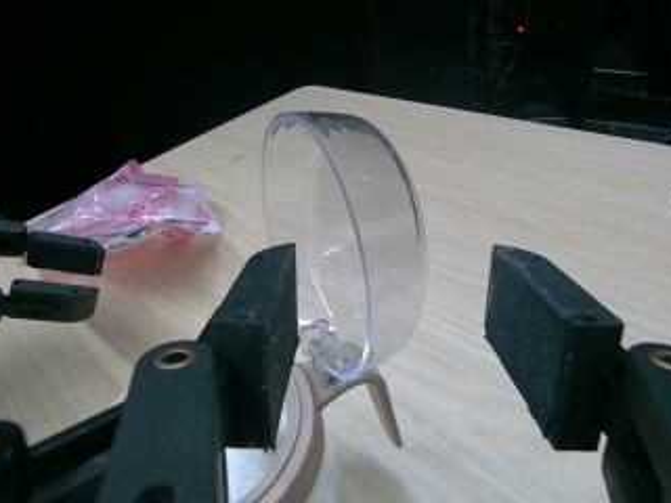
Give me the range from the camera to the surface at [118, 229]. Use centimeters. 36.7 centimeters
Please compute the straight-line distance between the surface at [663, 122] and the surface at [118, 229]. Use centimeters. 186.7 centimeters
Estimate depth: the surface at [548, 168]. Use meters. 0.416 meters
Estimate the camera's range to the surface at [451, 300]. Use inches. 12.1 inches
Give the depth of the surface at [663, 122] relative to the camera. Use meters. 1.576 meters
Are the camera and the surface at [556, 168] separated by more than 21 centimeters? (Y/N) Y
